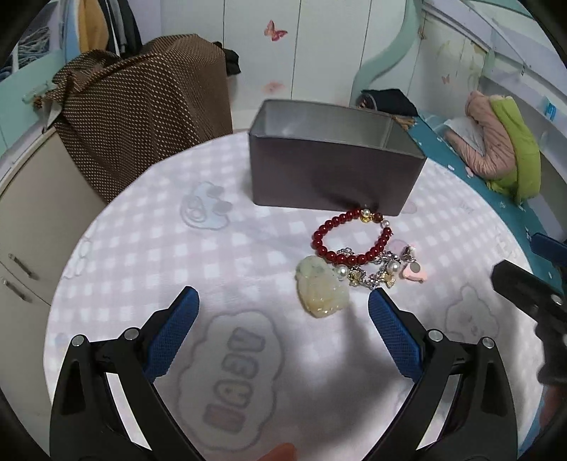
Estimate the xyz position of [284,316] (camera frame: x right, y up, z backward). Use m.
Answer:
(0.001, -0.056, -0.130)

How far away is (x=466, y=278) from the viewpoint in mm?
146

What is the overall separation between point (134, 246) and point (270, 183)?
131 mm

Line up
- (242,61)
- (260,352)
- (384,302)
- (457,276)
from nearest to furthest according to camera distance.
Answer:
(384,302) → (260,352) → (457,276) → (242,61)

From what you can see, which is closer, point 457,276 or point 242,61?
point 457,276

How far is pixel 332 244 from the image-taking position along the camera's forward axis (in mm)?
168

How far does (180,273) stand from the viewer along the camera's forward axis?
145 mm

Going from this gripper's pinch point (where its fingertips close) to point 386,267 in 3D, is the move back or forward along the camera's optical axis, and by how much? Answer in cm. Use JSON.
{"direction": "forward", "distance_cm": 2.0}

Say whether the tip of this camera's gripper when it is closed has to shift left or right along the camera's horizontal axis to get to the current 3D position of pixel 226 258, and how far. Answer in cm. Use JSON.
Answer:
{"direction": "left", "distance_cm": 4.2}

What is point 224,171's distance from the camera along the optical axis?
0.224 m

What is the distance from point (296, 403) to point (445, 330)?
0.393 feet

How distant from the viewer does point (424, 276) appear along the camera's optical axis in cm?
14.6

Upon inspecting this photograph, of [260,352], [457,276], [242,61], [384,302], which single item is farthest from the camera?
[242,61]

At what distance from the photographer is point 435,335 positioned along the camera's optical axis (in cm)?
6.1

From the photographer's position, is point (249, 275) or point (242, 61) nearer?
point (249, 275)

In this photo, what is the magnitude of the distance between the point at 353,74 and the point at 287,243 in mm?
1323

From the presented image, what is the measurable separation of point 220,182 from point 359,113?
0.164m

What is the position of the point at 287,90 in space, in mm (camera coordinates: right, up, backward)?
(20, 803, -1095)

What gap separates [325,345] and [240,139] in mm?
256

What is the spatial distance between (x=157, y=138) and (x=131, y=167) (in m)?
0.180

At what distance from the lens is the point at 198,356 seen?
109 millimetres

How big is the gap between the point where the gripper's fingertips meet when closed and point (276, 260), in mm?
30

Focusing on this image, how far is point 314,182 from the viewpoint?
16.8 cm

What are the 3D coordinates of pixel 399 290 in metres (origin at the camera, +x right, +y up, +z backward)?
(0.086, -0.047, -0.142)

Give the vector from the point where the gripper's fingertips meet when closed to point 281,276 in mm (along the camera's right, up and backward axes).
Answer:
(-2, 1, -18)

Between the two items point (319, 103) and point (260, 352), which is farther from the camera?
point (319, 103)

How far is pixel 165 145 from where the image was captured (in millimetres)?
484
